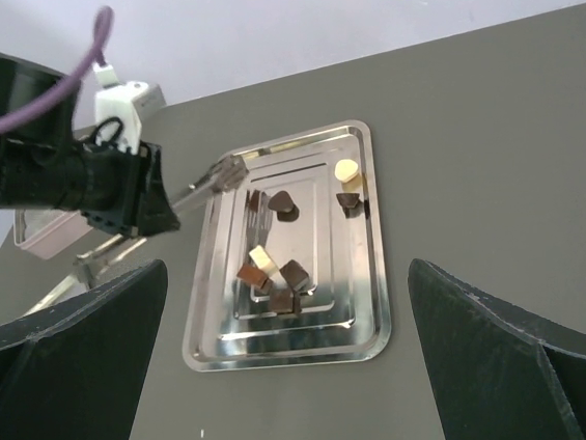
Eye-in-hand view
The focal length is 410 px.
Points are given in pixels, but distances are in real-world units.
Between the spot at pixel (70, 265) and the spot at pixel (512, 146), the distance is 695 millimetres.
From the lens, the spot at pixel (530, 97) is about 518 millimetres away.
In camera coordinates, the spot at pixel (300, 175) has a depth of 599 millimetres.
